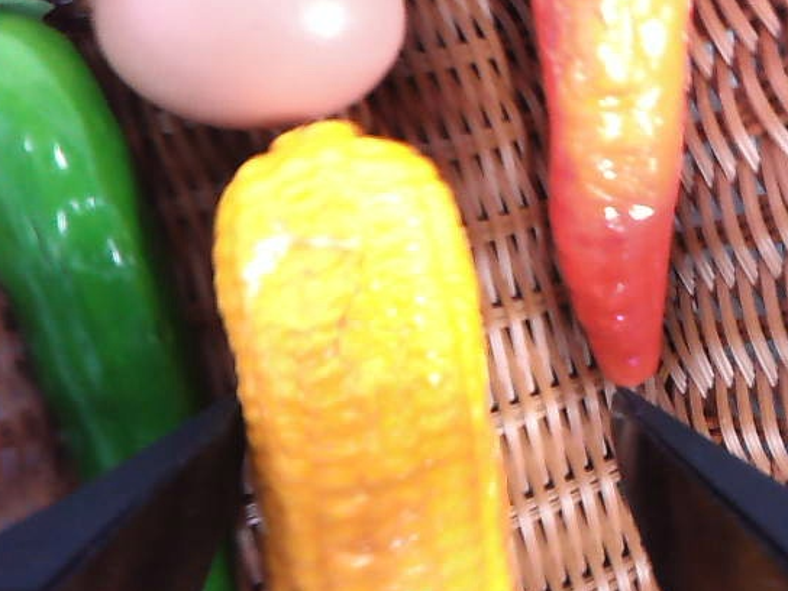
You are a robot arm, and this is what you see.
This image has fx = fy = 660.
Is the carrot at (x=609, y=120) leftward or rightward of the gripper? Right
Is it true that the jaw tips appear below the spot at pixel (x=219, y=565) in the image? No
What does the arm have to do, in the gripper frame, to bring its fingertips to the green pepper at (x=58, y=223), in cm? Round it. 7 centimetres left, 3 centimetres up and 1 centimetre forward
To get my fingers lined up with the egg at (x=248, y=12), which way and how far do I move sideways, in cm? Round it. 4 centimetres left
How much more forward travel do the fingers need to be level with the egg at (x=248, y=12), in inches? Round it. 1 inch
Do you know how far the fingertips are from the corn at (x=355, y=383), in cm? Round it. 2 centimetres
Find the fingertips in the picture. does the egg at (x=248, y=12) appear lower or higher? Higher
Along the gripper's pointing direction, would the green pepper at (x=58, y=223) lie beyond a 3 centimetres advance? No
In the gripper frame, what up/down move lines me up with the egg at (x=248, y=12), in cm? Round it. 7 centimetres up
